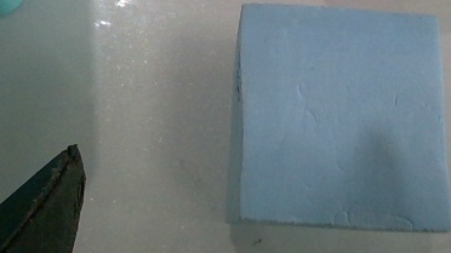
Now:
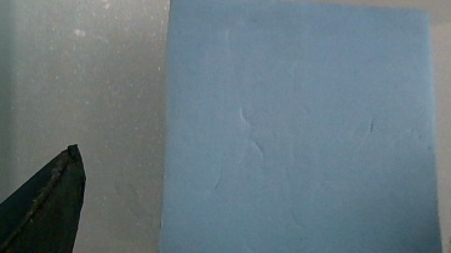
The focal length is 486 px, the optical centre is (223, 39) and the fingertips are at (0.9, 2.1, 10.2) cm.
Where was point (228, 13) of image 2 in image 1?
[286, 17]
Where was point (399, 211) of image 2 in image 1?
[417, 162]
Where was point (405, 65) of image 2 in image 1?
[420, 57]
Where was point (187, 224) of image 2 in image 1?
[261, 168]
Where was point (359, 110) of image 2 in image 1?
[386, 89]
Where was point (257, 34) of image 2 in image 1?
[308, 32]
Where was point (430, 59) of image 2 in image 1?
[439, 52]
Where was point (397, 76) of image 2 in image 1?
[414, 65]
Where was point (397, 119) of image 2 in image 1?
[415, 96]
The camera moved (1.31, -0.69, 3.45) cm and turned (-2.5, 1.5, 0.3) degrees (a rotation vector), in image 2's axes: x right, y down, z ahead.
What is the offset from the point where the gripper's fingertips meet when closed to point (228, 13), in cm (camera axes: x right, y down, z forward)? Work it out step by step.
In image 1: (286, 17)
Lens distortion: small
Corrected for the turn = (286, 17) rotated by (2.5, -1.5, -0.3) degrees = (273, -5)
Parallax in x = 273 - 228 = 45 px
Pixels from centre = 273 - 223 = 50 px
Depth = (focal length * move right - pixels from centre * move ahead) / parallax = (486 * 1.31 - 50 * 3.45) / 45 = (636.66 - 172.5) / 45 = 464.16 / 45 = 10.3 cm
Right of the camera = (x - centre x) * depth / focal length = (228 - 223) * 10.3 / 486 = 0.1 cm
Down from the camera = (y - centre y) * depth / focal length = (13 - 39) * 10.3 / 486 = -0.6 cm
From the fingertips = (right, down, depth) - fingertips = (0.1, -0.6, 10.3) - (0.9, 2.1, 10.2) = (-0.8, -2.7, 0.1) cm
If I closed now, would that point be between the fingertips? no
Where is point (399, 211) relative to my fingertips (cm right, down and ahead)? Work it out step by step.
In image 1: (417, 162)
Lens distortion: small
Corrected for the turn = (417, 162) rotated by (2.5, -1.5, -0.3) degrees = (401, 138)
Parallax in y = 138 - 211 = -73 px
Pixels from centre = 138 - 39 = 99 px
Depth = (focal length * move down - pixels from centre * move ahead) / parallax = (486 * (-0.69) - 99 * 3.45) / (-73) = (-335.34 - 341.55) / (-73) = -676.89 / (-73) = 9.3 cm
Right of the camera = (x - centre x) * depth / focal length = (399 - 223) * 9.3 / 486 = 3.4 cm
Down from the camera = (y - centre y) * depth / focal length = (211 - 39) * 9.3 / 486 = 3.3 cm
From the fingertips = (right, down, depth) - fingertips = (3.4, 3.3, 9.3) - (0.9, 2.1, 10.2) = (2.5, 1.2, -0.9) cm
If I closed now, would that point be between the fingertips? maybe
